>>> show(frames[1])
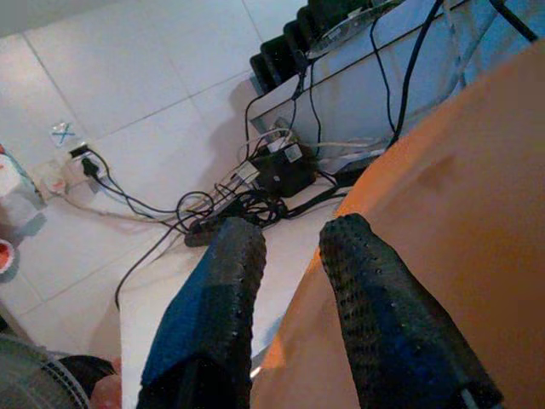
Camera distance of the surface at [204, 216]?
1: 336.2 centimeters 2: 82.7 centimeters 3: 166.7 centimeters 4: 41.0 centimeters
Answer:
2
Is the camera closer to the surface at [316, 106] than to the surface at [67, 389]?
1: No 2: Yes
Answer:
1
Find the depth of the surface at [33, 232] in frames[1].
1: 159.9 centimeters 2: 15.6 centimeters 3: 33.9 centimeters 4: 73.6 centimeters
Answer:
4
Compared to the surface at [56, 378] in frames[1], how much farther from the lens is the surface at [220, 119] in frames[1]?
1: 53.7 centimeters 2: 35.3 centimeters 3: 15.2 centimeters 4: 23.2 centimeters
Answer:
2
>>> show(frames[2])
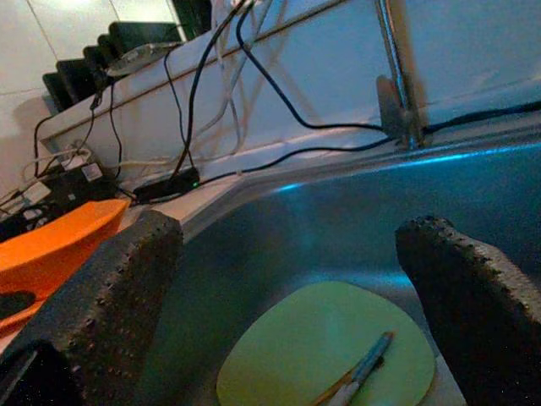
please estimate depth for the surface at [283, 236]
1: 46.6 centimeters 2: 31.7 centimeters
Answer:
1
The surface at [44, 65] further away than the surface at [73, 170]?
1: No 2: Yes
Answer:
2
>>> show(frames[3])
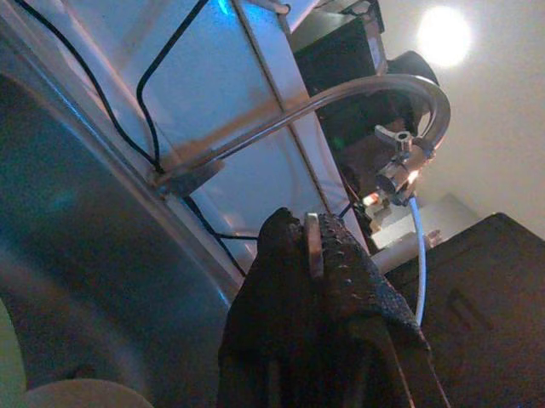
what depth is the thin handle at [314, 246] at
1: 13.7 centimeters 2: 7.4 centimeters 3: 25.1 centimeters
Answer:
2
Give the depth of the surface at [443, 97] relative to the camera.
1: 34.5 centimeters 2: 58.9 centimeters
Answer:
1
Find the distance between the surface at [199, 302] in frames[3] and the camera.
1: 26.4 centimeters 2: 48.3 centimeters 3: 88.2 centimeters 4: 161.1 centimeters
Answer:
2
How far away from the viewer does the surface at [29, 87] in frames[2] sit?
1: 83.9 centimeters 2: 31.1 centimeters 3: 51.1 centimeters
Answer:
1
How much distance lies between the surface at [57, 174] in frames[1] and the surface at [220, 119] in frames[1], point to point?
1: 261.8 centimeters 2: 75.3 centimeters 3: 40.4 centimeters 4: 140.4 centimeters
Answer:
3
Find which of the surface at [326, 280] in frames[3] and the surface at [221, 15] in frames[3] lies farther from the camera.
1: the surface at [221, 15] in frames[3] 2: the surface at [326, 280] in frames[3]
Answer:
1
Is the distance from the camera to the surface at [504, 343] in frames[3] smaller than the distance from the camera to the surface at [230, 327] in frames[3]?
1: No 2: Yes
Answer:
1
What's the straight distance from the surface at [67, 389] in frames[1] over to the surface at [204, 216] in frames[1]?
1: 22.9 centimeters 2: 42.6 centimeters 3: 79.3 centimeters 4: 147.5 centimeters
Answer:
2
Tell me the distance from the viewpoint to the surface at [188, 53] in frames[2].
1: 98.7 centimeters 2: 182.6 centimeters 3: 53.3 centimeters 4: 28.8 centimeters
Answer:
3
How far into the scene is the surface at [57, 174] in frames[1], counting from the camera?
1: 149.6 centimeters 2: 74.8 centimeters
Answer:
2
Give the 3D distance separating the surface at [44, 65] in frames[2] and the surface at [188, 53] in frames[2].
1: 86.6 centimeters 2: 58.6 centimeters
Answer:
2
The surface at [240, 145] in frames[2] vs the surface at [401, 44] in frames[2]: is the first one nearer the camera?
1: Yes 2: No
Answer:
2
